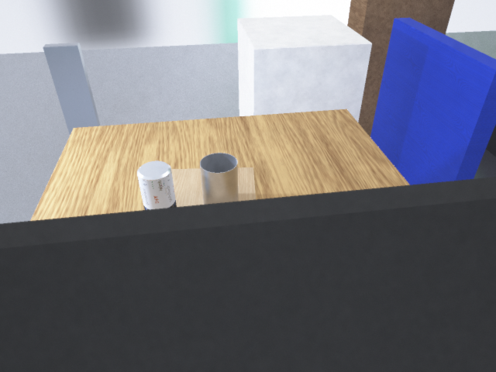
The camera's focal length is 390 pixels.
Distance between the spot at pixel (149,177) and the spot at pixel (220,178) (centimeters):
13.8
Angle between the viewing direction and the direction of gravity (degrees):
54
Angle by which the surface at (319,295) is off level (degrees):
90
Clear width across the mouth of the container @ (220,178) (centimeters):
7.6
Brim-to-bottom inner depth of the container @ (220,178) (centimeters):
10.5
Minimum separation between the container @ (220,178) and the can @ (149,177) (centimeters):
5.9
